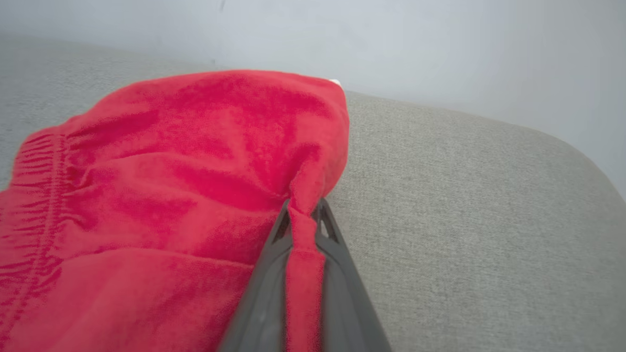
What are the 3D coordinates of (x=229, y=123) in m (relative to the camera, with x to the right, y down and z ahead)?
(-0.045, -0.028, 0.141)

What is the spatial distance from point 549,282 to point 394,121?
174 millimetres

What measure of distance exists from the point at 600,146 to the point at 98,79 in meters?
0.750

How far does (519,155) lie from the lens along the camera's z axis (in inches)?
9.70

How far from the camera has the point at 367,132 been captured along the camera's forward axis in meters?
0.233

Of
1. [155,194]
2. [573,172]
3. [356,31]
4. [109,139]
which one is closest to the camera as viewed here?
[155,194]

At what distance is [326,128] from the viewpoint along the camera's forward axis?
0.413 ft

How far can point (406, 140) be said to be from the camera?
232 millimetres

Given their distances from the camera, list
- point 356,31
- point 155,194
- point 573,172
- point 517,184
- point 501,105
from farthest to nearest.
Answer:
point 501,105 → point 356,31 → point 573,172 → point 517,184 → point 155,194

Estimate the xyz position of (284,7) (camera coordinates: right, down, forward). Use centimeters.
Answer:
(-4.0, -23.5, 37.4)

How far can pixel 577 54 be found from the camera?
35.2 centimetres

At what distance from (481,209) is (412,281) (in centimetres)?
8.7

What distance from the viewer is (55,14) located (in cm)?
42.3

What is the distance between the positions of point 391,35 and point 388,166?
26.4 cm

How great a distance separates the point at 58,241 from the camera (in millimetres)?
119

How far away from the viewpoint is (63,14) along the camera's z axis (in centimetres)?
42.0

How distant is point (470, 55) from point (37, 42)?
54.9 centimetres

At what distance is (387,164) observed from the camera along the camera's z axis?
8.08 inches

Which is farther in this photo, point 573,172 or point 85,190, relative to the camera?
point 573,172

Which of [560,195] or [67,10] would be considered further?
[67,10]

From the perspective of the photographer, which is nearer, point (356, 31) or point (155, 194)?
point (155, 194)

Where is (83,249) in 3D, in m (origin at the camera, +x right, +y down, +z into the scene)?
(-0.108, 0.034, 0.115)

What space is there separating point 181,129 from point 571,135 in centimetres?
60.7
